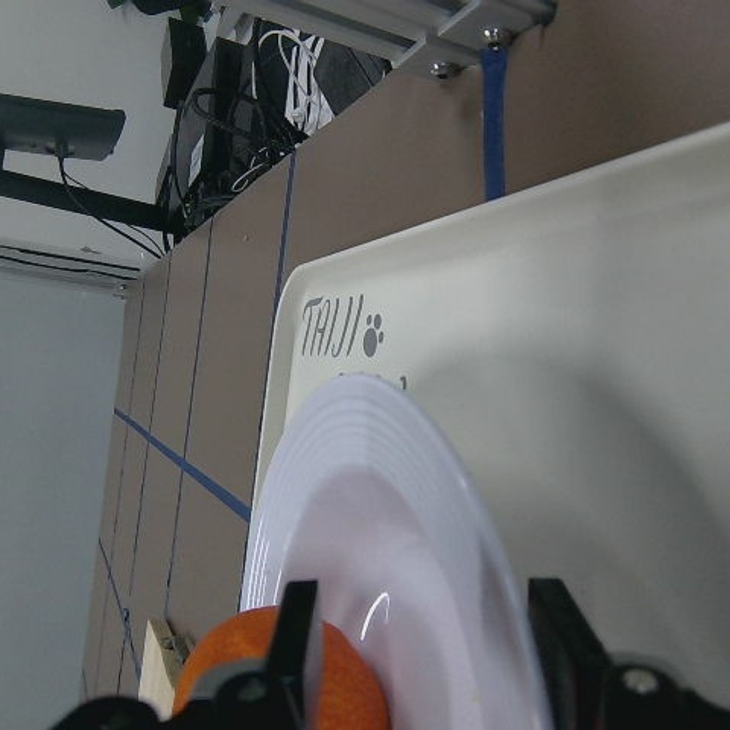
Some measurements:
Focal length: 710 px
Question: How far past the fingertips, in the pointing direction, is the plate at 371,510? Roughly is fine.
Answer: 8 cm

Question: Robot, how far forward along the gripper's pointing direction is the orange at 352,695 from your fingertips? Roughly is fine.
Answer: 6 cm

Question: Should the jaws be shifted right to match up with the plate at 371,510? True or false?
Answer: false

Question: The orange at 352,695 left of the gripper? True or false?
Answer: true

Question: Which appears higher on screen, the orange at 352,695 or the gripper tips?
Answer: the gripper tips

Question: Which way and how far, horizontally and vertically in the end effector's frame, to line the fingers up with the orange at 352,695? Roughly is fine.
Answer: 2 cm to the left / 6 cm down

